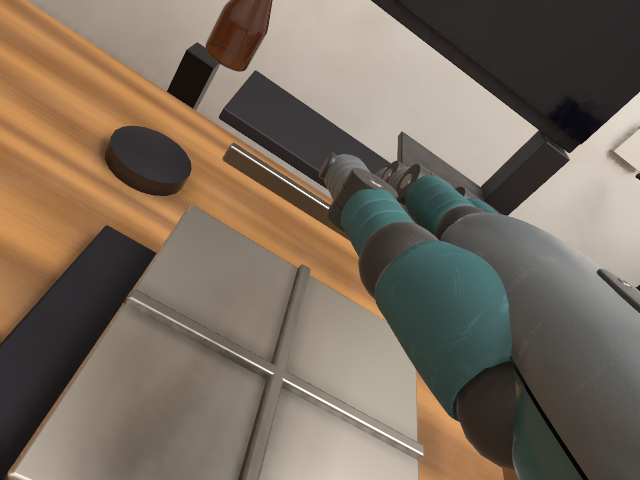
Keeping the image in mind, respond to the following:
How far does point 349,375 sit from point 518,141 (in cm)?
154.8

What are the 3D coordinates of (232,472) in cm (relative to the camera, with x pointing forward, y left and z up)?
(21.3, 3.7, -9.9)

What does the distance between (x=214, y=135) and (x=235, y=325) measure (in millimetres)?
297

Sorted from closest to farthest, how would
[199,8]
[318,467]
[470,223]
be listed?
[470,223]
[318,467]
[199,8]

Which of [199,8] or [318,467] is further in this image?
[199,8]

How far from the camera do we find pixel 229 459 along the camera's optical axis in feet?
0.708

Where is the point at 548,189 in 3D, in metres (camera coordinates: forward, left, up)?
(1.726, -0.788, 0.174)

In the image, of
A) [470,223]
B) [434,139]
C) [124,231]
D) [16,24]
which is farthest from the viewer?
[434,139]

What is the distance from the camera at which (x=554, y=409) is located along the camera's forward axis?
7.8 centimetres

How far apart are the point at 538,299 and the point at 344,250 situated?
1.355 feet

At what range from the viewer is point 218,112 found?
1.731 metres

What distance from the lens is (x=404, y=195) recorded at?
0.589 ft

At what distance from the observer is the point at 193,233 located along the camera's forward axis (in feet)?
0.972

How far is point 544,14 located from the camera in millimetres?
664

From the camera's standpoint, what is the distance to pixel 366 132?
1.698 metres

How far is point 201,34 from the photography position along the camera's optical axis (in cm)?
158.8

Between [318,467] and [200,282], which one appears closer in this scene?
[318,467]

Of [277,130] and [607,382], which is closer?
[607,382]

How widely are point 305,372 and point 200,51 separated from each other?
0.596 meters

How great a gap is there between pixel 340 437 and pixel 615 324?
0.197 m

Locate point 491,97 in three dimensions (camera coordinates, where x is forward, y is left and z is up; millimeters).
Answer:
(1575, -540, 448)

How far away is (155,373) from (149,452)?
0.035 metres

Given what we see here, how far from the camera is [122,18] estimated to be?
1.593 metres
